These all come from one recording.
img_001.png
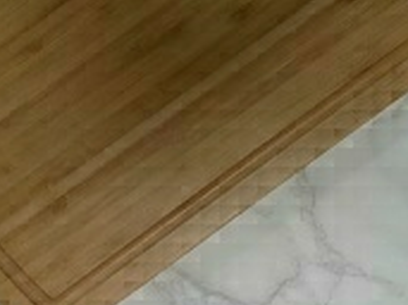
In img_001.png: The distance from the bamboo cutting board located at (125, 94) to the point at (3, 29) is 0.085 m.
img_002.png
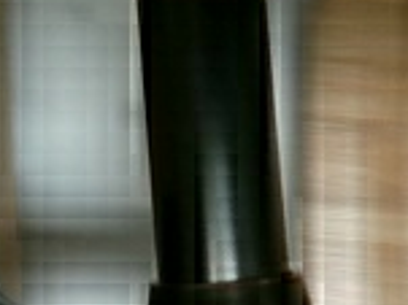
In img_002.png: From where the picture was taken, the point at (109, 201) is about 0.217 m away.
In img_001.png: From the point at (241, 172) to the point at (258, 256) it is 0.051 m.
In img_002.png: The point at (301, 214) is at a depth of 0.202 m.
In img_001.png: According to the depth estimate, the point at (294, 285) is 0.440 m from the camera.
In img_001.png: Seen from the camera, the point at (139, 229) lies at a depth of 0.429 m.
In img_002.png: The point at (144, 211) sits 0.217 m from the camera.
